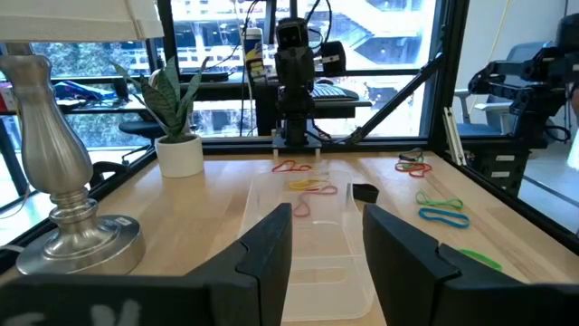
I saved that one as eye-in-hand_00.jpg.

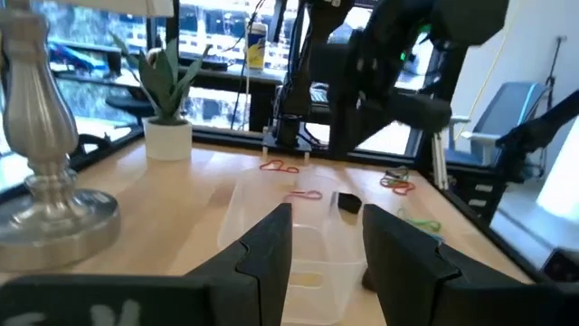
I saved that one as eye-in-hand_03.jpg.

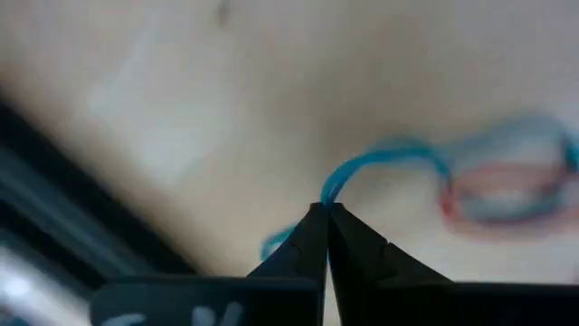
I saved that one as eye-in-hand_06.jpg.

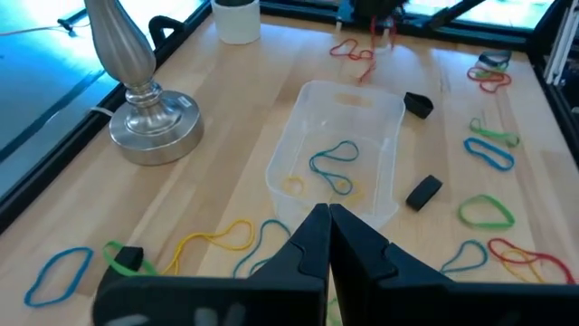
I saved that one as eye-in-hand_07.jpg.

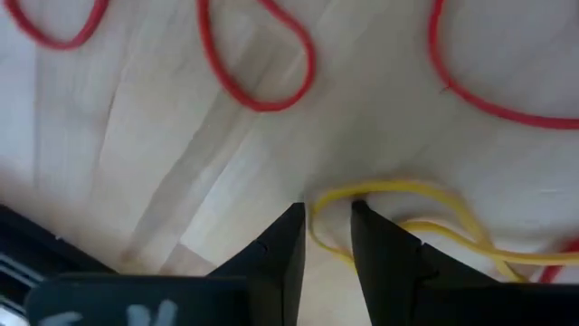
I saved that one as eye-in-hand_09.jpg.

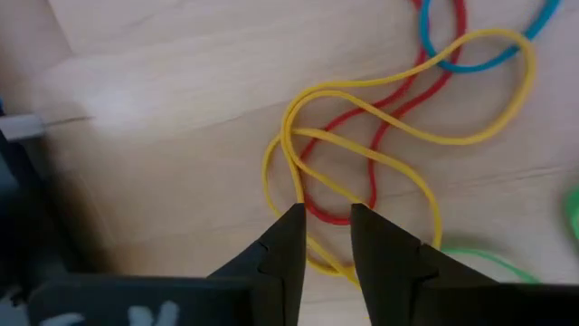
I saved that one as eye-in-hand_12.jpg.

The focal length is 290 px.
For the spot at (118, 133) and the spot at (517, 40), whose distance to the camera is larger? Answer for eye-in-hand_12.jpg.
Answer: the spot at (118, 133)
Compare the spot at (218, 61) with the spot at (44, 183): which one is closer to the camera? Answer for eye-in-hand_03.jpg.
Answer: the spot at (44, 183)
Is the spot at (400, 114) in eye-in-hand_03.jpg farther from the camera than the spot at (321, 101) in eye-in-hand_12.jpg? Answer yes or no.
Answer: yes
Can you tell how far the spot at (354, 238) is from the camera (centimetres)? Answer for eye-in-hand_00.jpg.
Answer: approximately 40.7 centimeters
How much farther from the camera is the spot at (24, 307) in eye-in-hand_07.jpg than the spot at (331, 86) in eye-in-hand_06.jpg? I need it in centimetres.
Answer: 19.9 centimeters
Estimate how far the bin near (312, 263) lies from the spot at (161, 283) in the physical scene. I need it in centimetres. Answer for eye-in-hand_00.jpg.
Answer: approximately 33.9 centimeters
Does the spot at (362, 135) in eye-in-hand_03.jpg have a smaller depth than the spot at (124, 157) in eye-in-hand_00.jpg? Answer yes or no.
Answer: yes
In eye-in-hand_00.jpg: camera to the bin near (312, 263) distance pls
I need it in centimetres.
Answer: approximately 35.6 centimeters
